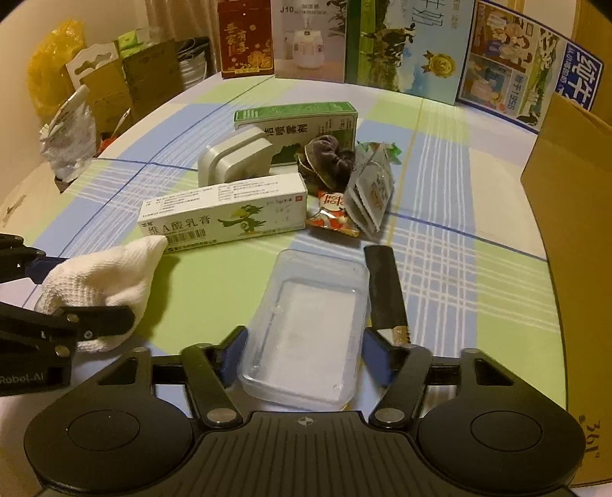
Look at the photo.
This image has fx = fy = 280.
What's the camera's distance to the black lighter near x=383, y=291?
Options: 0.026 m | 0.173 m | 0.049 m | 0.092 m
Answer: 0.173 m
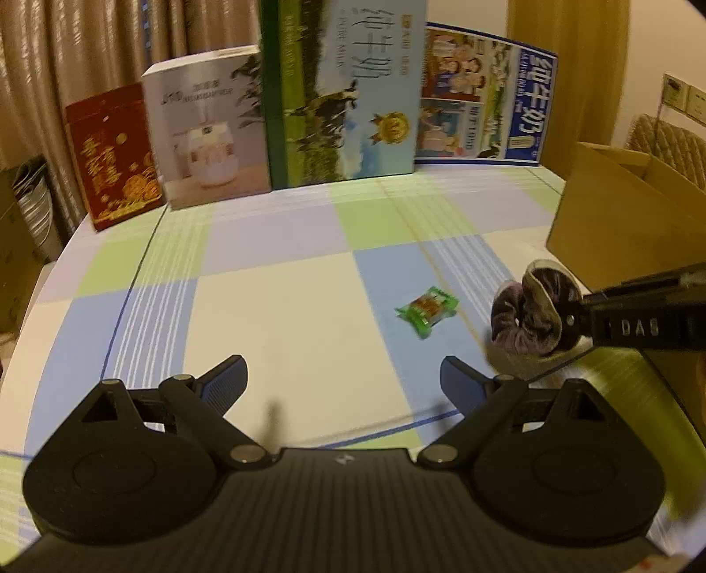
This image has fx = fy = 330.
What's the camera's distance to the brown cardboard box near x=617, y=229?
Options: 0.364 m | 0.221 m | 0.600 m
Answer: 0.221 m
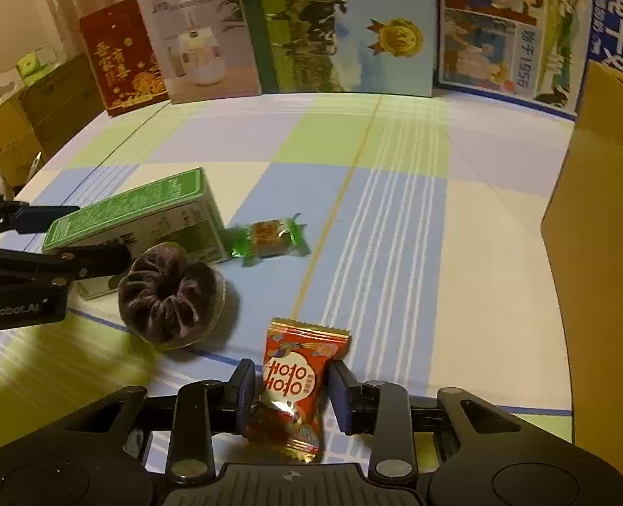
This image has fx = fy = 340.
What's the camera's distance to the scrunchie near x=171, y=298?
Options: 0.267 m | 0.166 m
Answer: 0.166 m
